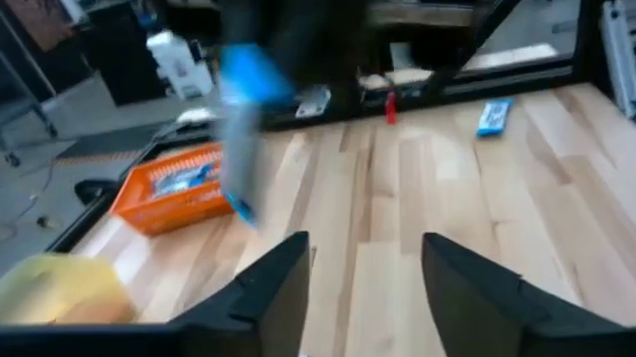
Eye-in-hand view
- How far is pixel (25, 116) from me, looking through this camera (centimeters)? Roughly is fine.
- 456 centimeters.
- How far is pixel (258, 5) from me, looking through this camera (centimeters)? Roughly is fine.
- 15 centimeters.
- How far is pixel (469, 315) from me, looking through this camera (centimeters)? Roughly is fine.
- 8 centimeters.
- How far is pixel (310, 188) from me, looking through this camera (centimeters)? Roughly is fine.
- 48 centimeters.
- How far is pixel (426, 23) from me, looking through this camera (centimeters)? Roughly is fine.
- 18 centimeters.
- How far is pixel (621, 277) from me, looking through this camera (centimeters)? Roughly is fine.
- 27 centimeters.
